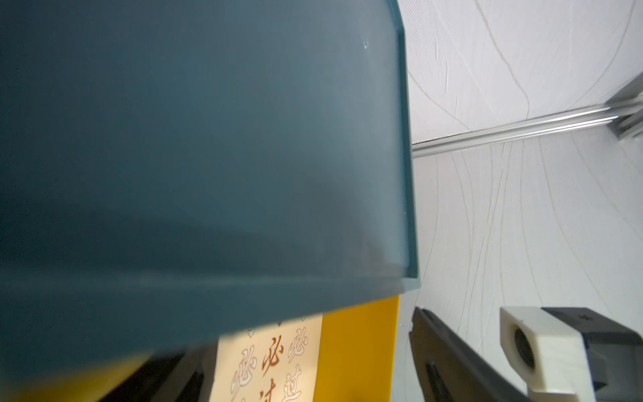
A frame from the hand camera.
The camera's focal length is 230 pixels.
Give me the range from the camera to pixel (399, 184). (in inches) 5 inches.
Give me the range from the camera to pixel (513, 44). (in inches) 11 inches.
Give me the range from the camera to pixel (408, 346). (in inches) 23 inches.
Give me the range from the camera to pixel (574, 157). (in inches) 19 inches.
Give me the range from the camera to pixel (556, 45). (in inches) 11 inches.
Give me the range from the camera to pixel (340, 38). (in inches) 3 inches.
